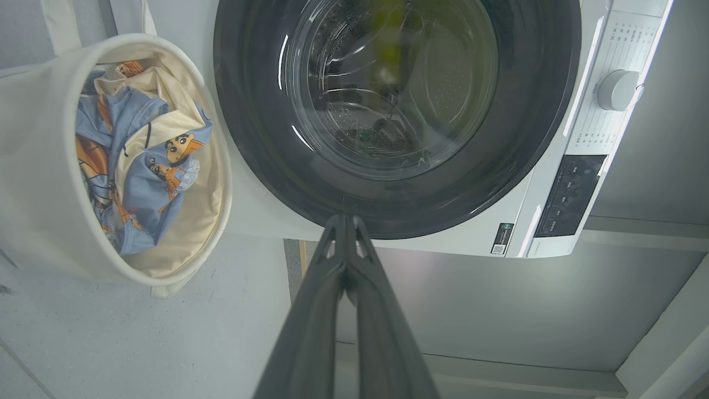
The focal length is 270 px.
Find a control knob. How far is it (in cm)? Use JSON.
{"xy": [615, 89], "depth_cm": 35.3}
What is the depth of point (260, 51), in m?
0.384
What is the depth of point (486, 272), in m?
1.490
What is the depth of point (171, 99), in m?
0.359
